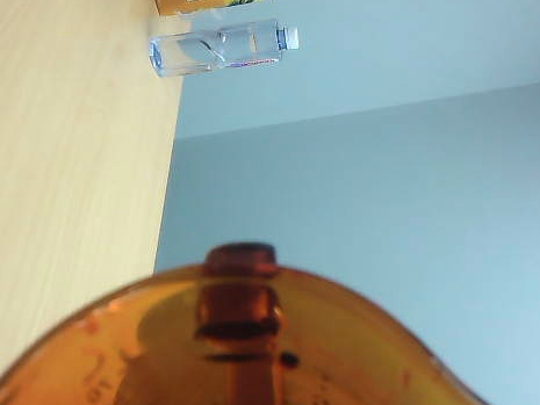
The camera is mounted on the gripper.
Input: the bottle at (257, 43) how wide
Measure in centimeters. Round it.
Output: Around 6 cm across.
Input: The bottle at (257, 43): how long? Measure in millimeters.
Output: I make the bottle at (257, 43) about 232 mm.
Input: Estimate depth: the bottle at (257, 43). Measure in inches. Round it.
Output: About 32 in.
